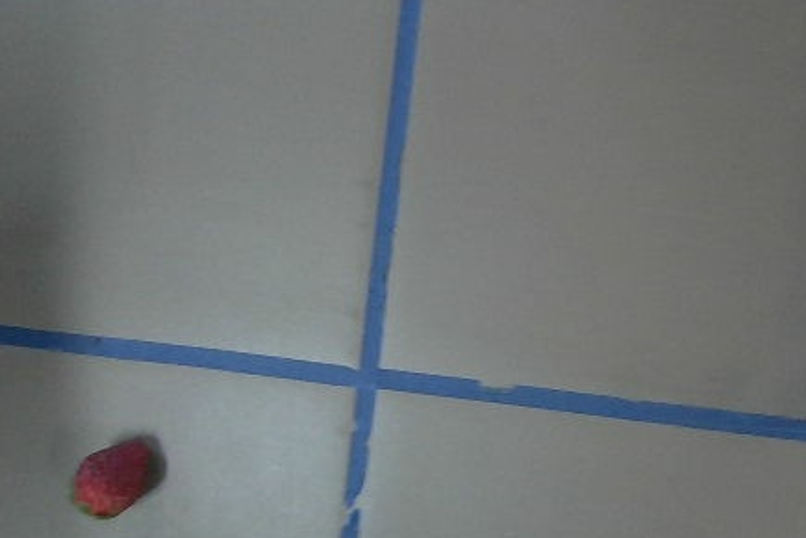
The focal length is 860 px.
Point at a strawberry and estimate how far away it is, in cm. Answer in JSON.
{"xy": [115, 475], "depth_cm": 40.1}
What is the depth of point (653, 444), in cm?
39.7
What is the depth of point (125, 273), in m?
0.42
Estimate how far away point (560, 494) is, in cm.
40.2
